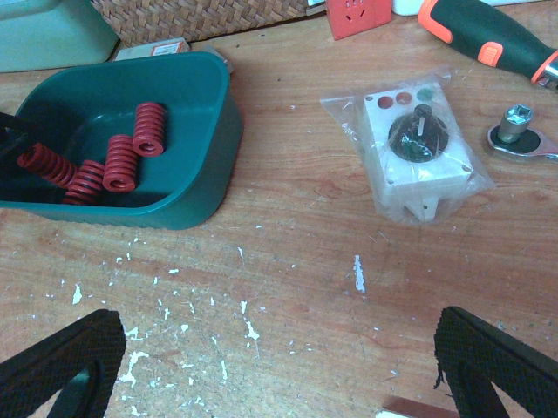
**Quick one: depth of the spot at column 316, row 290? (in millimetres) Just the number.**
250

**The spot at column 499, row 111 and the spot at column 534, row 341: which is further from the camera?**
spot at column 499, row 111

**How far is the spot at column 248, row 85 from where the picture was taken? (in millimetres) Just the number.**
363

**Has the spot at column 432, row 367 got more than 90 mm of space between it and the camera? Return a boolean.**
True

**Can you tell if the spot at column 445, row 162 is more than 92 mm away from the camera? Return a boolean.**
True

